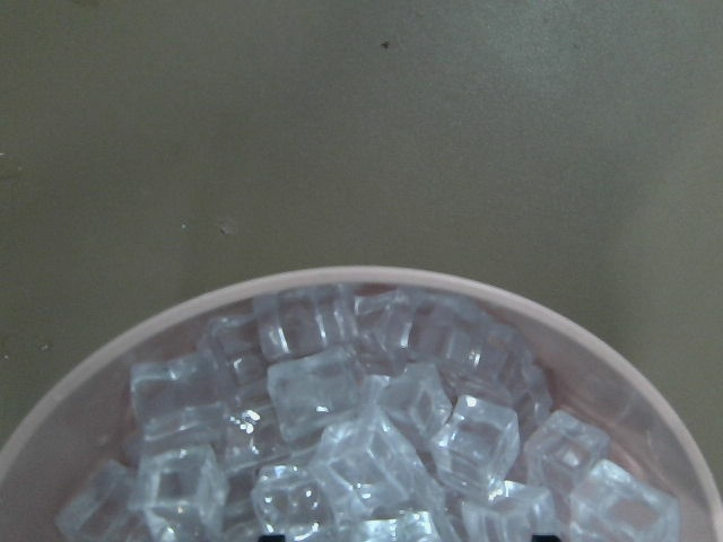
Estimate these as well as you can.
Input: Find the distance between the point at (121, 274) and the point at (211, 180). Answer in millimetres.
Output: It's about 54 millimeters.
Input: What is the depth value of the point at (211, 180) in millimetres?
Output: 208 millimeters from the camera.
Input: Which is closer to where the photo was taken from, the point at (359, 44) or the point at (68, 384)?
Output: The nearer one is the point at (68, 384).
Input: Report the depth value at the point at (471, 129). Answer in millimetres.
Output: Roughly 208 millimeters.
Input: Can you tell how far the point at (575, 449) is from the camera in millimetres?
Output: Estimated at 163 millimeters.
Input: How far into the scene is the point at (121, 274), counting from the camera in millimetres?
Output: 213 millimeters, roughly.
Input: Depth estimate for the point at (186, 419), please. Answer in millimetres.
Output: Close to 156 millimeters.
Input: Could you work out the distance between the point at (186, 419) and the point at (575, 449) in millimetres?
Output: Roughly 120 millimeters in a straight line.
